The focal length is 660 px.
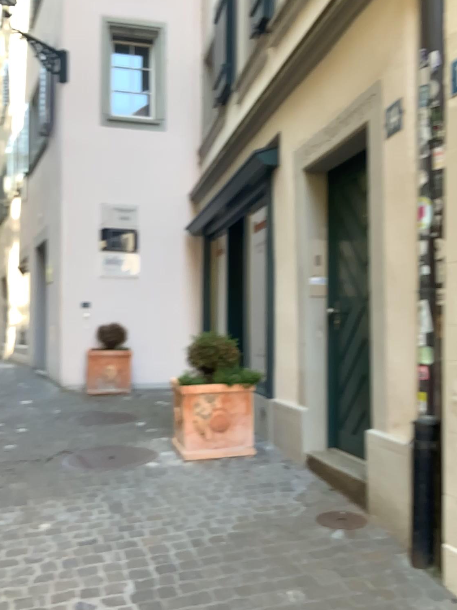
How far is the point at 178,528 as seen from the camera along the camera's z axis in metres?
3.47

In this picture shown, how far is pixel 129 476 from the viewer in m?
4.43

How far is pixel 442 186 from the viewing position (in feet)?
9.57

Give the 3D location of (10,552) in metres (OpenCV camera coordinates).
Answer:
(-1.05, 1.20, 3.18)

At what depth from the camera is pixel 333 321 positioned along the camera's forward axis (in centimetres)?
471

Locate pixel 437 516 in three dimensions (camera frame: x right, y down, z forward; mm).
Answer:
(965, 977, 2975)

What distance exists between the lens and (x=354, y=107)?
391 centimetres

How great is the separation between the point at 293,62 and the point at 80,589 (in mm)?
3586

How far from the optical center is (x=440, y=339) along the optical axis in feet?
9.68

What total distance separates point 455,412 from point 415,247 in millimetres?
846

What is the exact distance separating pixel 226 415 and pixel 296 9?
9.41 feet

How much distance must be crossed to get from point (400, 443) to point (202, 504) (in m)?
1.27

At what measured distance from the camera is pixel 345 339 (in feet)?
15.1

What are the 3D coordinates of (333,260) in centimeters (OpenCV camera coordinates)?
(76, -32, 472)

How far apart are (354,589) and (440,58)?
93.9 inches

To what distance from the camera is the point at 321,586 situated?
2.82 metres

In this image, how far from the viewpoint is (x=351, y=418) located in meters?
4.56

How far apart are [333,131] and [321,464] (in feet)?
7.29
